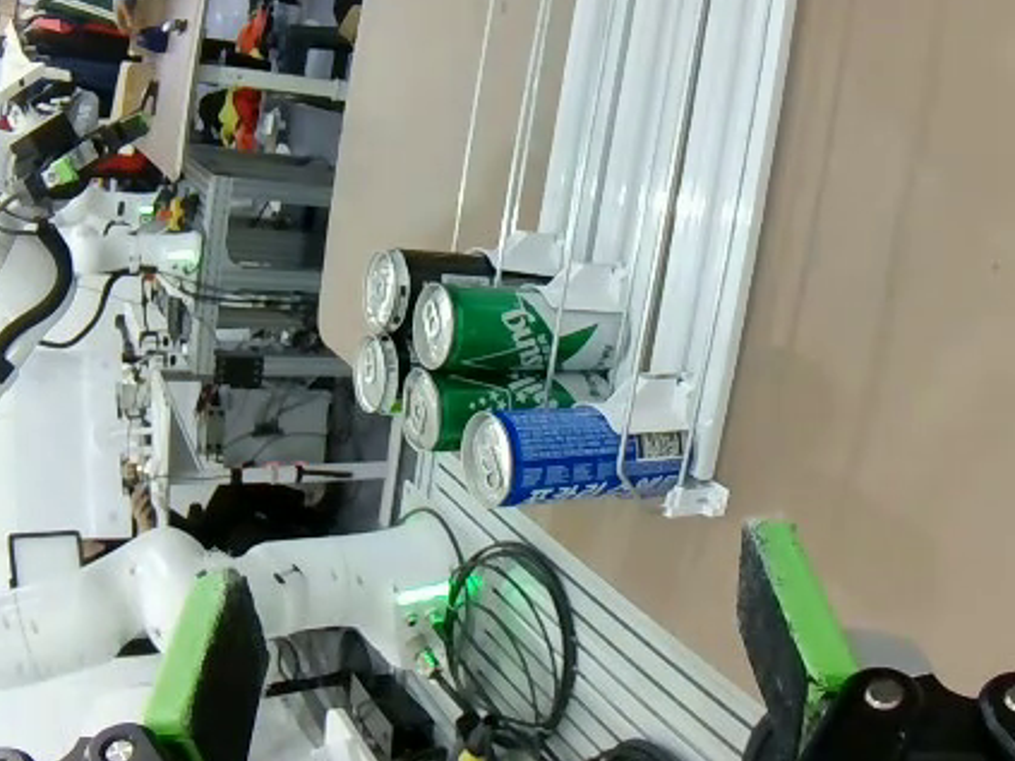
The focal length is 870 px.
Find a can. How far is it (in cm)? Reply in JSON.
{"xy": [550, 452], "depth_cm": 45.4}
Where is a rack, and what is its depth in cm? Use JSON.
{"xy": [663, 18], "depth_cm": 55.6}
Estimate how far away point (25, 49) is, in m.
3.396
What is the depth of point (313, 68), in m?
3.065
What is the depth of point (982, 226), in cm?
37.6
